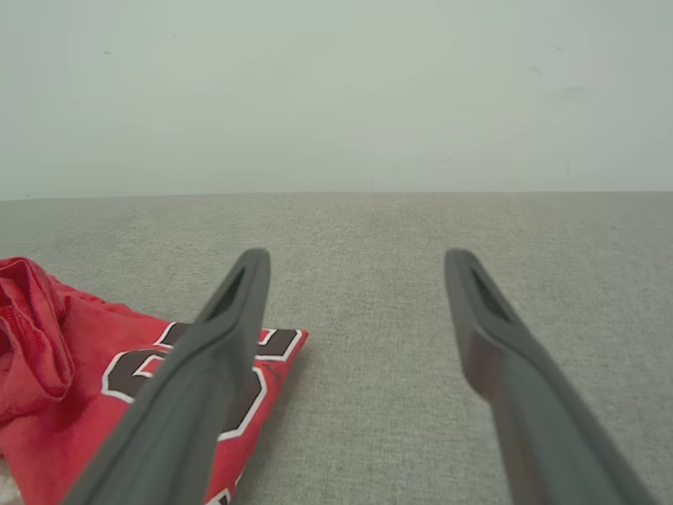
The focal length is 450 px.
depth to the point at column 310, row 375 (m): 0.26
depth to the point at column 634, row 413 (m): 0.21
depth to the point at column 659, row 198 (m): 0.42
